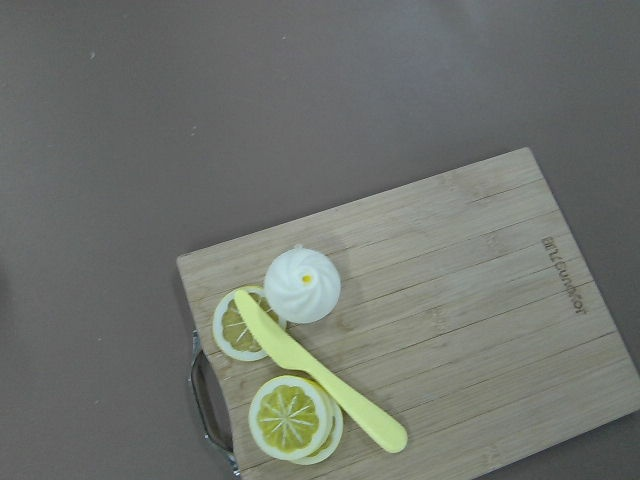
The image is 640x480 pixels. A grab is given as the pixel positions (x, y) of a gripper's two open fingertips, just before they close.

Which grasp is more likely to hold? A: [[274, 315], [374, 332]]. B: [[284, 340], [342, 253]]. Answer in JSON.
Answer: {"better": "B", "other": "slips"}

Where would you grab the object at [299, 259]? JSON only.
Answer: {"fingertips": [[252, 280], [351, 294]]}

